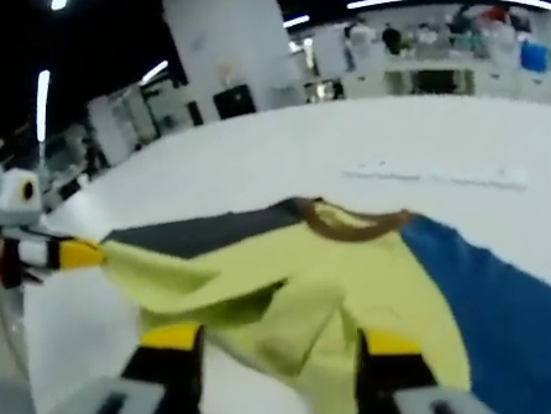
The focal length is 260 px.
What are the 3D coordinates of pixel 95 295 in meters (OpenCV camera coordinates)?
(-0.282, 0.139, 0.318)

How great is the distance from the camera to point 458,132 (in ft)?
1.391

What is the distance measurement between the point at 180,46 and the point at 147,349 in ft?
11.339

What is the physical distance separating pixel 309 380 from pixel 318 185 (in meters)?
0.299

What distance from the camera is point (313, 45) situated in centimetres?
204.7

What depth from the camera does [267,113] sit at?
3.809 ft

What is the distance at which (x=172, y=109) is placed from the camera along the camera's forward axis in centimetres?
524.1

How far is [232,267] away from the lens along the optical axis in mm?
288

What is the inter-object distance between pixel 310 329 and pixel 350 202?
20.7 centimetres

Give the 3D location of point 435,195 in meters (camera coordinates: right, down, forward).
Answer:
(0.207, -0.015, 0.290)

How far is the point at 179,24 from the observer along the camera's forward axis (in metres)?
2.446

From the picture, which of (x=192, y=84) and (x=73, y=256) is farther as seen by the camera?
(x=192, y=84)

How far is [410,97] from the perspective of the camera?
76.5 centimetres

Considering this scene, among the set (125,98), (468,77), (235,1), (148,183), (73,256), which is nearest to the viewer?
(73,256)

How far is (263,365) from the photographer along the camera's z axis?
6.81 inches

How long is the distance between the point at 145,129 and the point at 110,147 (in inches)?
39.32

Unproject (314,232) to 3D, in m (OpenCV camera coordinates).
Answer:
(0.045, 0.030, 0.298)

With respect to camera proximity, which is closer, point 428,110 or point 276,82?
point 428,110

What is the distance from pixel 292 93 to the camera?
2.901 metres

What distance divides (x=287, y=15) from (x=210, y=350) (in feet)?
20.523

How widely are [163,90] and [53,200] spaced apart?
3386 mm

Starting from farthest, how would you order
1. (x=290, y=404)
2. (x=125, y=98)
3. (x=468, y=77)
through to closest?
(x=125, y=98) > (x=468, y=77) > (x=290, y=404)

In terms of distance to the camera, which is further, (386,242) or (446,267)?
(386,242)
